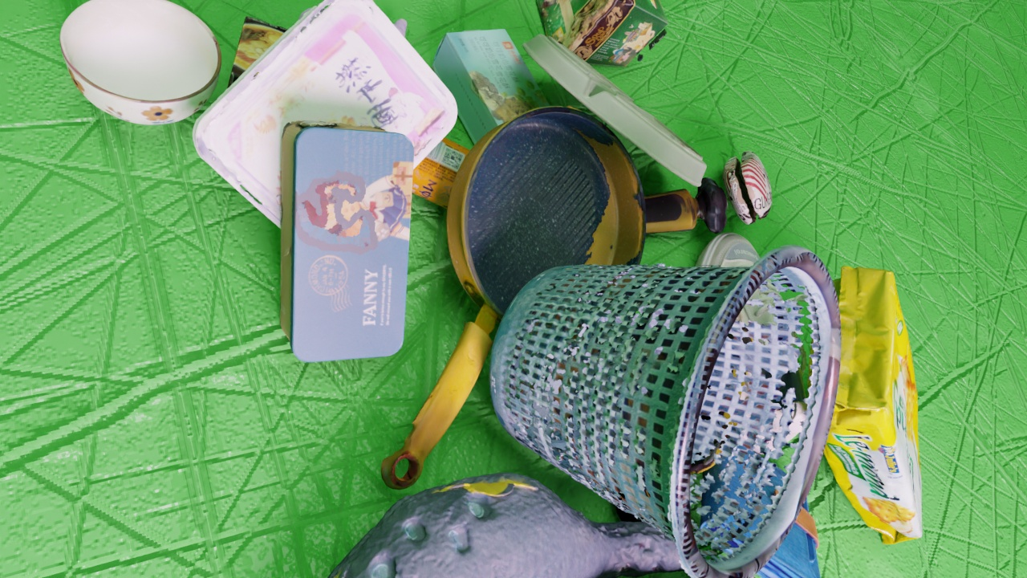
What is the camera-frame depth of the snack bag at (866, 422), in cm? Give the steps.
Edge pixels: (873, 268), (884, 543)
True span parallel to the image plane ≈ 25.2 cm
Span in the image = √((884 − 873)² + (543 − 268)²) = 275 px
Focal length ≈ 740 px
Distance = focal length × true span ÷ span in the image = 740 × 25.2 ÷ 275 = 67.8 cm
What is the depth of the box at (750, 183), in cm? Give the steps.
Edge pixels: (736, 156), (761, 218)
True span parallel to the image plane ≈ 7.3 cm
Span in the image = √((761 − 736)² + (218 − 156)²) = 67 px
Distance = focal length × true span ÷ span in the image = 740 × 7.3 ÷ 67 = 80.6 cm
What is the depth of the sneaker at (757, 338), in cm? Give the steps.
Edge pixels: (731, 233), (720, 453)
True span parallel to the image plane ≈ 21.5 cm
Span in the image = √((731 − 720)² + (453 − 233)²) = 220 px
Distance = focal length × true span ÷ span in the image = 740 × 21.5 ÷ 220 = 72.3 cm
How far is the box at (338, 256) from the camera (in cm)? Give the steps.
Edge pixels: (349, 126), (340, 360)
True span parallel to the image plane ≈ 17.3 cm
Span in the image = √((349 − 340)² + (360 − 126)²) = 234 px
Distance = focal length × true span ÷ span in the image = 740 × 17.3 ÷ 234 = 54.7 cm
